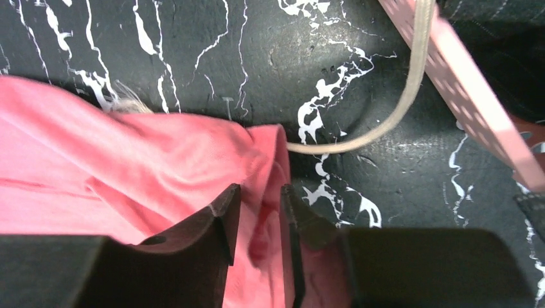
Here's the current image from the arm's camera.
Which horizontal side of the pink perforated basket at pixel (504, 134) does the robot's hand occupy in the photo?
Options: right | left
left
In the picture, do the jaws of the gripper sit to the left or to the right of the cloth at pixel (110, 174)?
Options: right | left
right
Looking at the cloth at pixel (110, 174), would the pink perforated basket at pixel (504, 134) have to come closer to the camera or go farther from it to end up there?
Options: farther | closer
farther
